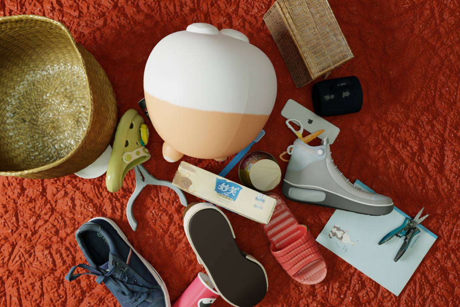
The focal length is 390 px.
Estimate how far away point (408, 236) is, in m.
0.933
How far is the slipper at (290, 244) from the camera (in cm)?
91.2
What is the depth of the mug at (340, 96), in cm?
88.3
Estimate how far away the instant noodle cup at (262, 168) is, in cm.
87.6
